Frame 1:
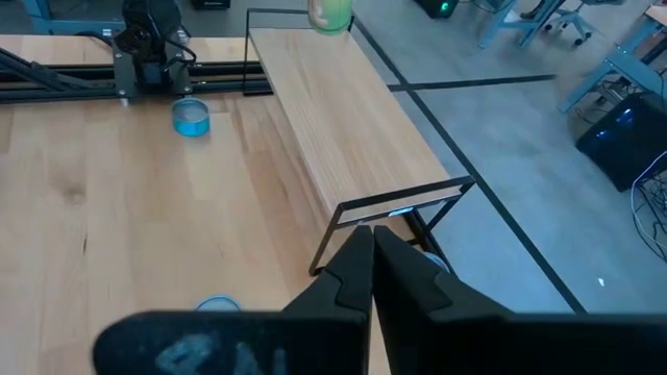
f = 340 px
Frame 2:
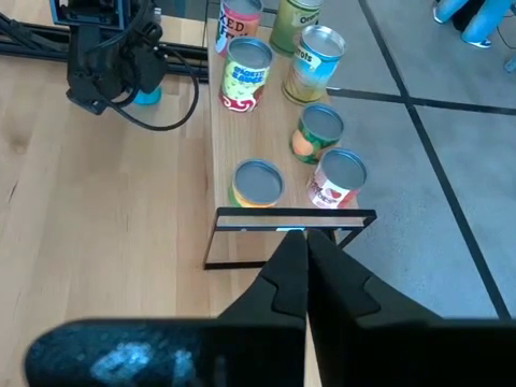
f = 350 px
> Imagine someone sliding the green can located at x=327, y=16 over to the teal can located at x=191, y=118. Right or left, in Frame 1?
left
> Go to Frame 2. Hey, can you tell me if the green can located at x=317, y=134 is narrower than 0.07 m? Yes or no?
yes
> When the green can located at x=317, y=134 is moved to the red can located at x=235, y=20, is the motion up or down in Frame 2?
up
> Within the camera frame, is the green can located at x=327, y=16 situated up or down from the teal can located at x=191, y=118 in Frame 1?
up
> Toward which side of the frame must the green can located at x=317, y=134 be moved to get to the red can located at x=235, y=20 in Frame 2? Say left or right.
left
